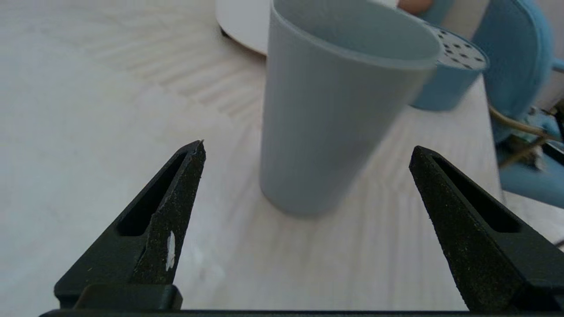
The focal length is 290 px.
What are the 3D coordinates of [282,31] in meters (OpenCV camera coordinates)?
(-0.001, -0.055, 0.121)

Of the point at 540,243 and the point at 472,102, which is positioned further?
the point at 472,102

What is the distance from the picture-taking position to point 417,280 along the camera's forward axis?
7.02 inches

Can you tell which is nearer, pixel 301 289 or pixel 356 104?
pixel 356 104

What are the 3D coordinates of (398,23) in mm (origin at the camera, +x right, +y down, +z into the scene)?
(62, -75, 154)

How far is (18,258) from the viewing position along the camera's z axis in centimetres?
15.2

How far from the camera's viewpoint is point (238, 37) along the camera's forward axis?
0.325 meters

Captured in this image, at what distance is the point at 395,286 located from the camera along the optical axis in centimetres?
17.3

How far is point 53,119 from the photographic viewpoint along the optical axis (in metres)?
0.230

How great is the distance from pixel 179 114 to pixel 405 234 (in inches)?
8.25

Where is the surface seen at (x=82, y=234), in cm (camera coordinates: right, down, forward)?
(-11.8, 4.2, 16.7)

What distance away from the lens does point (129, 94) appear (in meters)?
0.267

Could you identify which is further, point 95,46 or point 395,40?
point 95,46

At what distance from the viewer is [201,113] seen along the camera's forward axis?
0.865 feet

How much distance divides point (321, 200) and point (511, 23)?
882 mm

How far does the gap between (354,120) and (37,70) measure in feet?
1.018

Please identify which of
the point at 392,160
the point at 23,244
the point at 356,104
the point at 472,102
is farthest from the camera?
the point at 472,102

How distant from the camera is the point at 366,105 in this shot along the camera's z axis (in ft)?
0.421

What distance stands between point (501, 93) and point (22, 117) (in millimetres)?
937

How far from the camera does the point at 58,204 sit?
178 mm

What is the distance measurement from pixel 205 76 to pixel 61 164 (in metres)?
0.161

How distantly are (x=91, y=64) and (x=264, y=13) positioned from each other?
186 millimetres

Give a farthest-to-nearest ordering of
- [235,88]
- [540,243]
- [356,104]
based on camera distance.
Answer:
1. [235,88]
2. [356,104]
3. [540,243]
